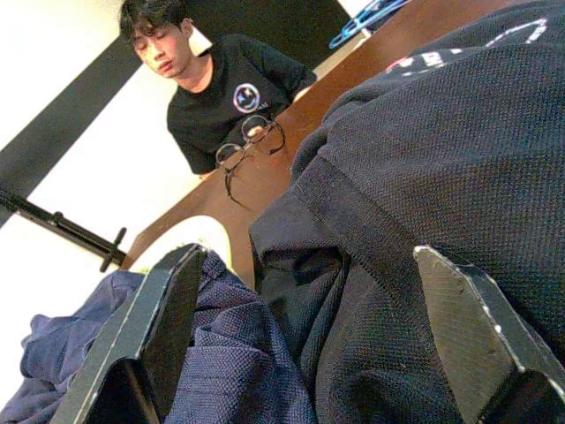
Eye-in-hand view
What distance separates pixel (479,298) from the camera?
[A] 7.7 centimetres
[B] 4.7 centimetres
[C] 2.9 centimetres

A

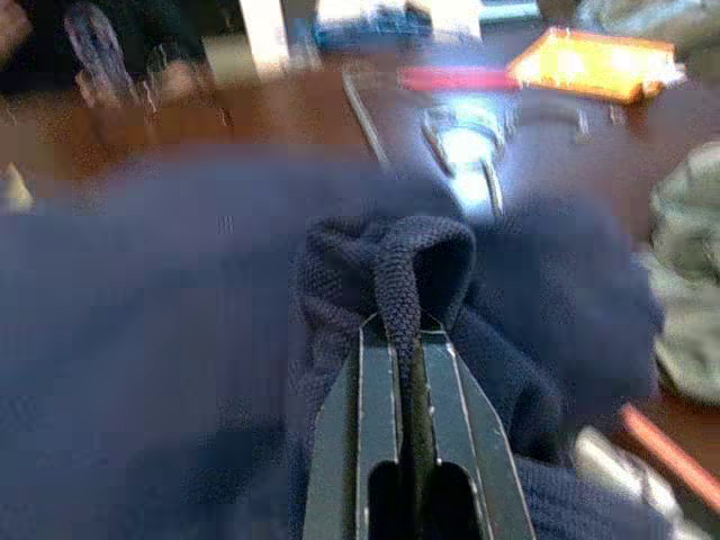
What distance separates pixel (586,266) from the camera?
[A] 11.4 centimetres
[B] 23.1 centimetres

A

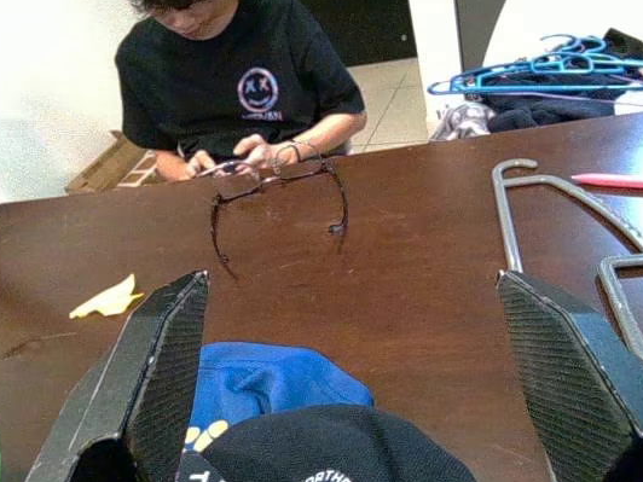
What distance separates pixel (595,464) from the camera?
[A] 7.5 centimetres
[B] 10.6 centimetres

A

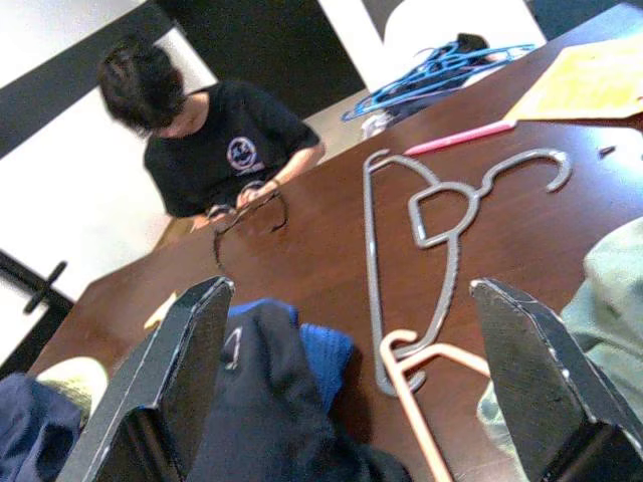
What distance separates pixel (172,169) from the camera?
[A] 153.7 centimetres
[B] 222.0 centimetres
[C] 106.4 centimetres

C

